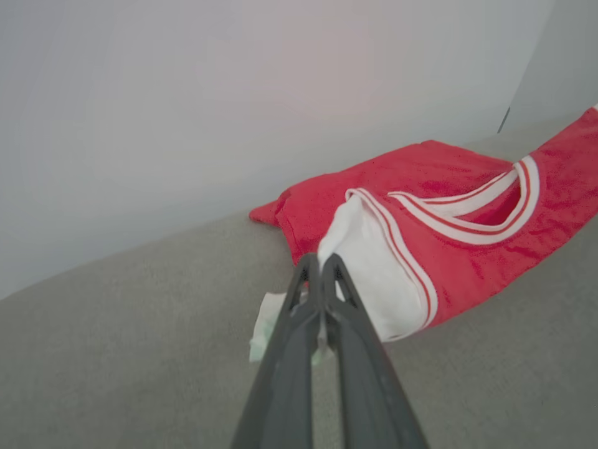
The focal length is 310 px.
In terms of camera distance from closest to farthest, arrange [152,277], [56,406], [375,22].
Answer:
[56,406] < [152,277] < [375,22]

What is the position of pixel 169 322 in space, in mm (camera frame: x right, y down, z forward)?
(-118, 90, 289)

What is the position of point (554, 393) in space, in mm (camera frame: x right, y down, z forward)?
(198, 132, 221)

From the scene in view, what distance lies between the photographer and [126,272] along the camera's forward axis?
1.099ft

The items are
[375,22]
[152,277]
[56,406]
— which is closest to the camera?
[56,406]

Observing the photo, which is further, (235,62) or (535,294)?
(235,62)

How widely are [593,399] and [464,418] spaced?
109 millimetres

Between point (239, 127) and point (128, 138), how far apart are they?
14.9 centimetres

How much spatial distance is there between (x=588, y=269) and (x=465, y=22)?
0.403 meters

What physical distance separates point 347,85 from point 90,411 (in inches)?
19.11

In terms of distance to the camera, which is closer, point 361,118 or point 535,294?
point 535,294

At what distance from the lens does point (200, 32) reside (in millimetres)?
353

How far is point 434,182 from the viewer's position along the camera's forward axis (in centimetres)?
38.1

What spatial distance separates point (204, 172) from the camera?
0.502 metres

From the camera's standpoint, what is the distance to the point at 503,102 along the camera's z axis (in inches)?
24.24

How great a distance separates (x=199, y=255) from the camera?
34.2 cm

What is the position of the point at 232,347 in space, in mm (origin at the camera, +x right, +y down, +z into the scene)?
(-57, 104, 267)

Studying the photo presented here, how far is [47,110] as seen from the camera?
0.369m

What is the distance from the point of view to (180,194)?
518 millimetres

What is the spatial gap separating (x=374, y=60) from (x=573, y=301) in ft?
1.304

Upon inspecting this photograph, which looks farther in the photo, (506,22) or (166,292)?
(506,22)

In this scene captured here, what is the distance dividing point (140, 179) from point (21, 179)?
0.140 m

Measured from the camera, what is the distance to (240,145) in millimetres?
485
